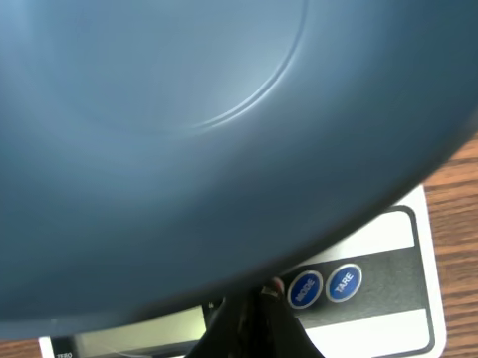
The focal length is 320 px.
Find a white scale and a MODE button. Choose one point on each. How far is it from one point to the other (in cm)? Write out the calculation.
White scale: pixel (409, 318), depth ≈ 11.7 cm
MODE button: pixel (305, 289), depth ≈ 11.8 cm
Offset across the image ≈ 3.9 cm
Depth offset = 11.8 − 11.7 = 0.1 cm
Distance = √(offset across the image² + depth offset²) = √(3.9² + 0.1²) = 3.9 cm
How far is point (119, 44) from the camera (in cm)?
11.7
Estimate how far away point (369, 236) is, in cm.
11.6
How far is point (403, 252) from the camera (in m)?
0.116
